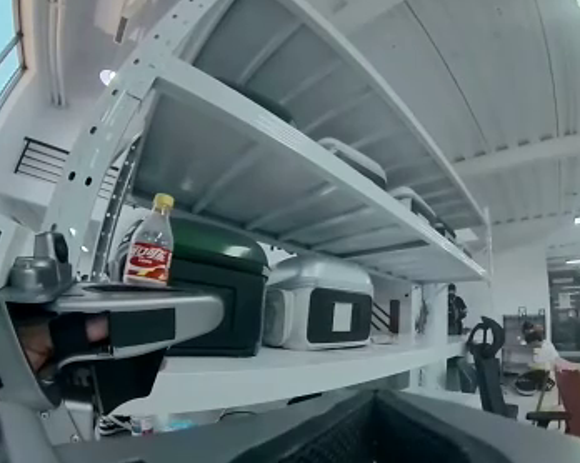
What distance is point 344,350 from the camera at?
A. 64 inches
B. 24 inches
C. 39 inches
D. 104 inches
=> B
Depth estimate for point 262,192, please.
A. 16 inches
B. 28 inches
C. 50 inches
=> B
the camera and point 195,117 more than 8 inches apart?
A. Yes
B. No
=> A
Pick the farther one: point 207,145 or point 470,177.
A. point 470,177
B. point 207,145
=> A
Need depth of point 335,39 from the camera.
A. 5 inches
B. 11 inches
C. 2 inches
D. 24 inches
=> D
